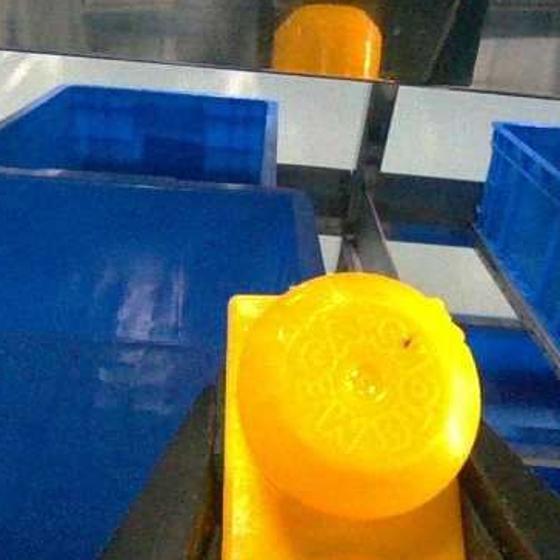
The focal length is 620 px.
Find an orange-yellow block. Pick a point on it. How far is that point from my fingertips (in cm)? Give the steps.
Where the fingertips would meet: pixel (319, 411), depth ≈ 10.0 cm
Orange-yellow block: pixel (353, 396), depth ≈ 6.8 cm
Forward = object depth − fingertip depth = 6.8 − 10.0 = -3.2 cm
Right of the fingertips ≈ 0.1 cm
Down from the fingertips ≈ -0.9 cm
Distance = √(forward² + right² + down²) = √((-3.2)² + 0.1² + (-0.9)²) = 3.3 cm
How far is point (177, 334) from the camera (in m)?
0.608
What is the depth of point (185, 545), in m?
0.065
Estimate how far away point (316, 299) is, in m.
0.072
